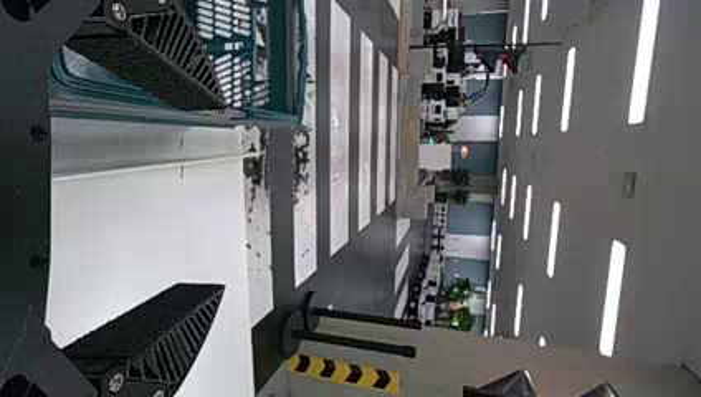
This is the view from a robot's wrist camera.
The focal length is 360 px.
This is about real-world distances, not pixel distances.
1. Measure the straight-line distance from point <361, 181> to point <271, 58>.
They're about 3.77 m apart.
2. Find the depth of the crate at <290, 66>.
0.42 m from the camera.
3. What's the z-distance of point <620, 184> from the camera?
Around 3.61 m.
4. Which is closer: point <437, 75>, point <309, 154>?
Point <309, 154> is closest.
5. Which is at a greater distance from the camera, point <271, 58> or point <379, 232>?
I think point <379, 232>.
